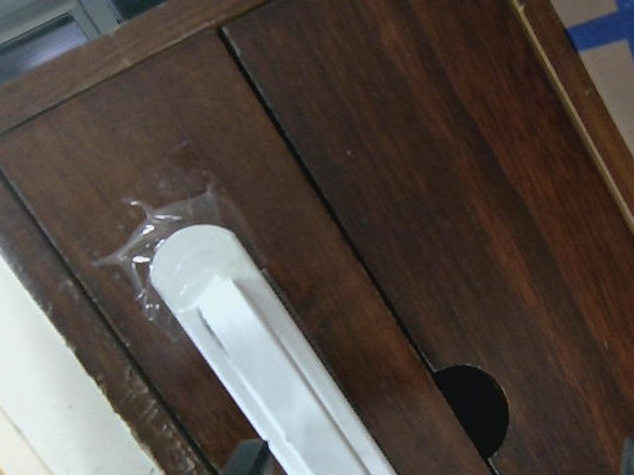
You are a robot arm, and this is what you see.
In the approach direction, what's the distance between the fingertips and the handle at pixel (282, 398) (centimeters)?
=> 0.8cm
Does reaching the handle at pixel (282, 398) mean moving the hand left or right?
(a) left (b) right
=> (a)
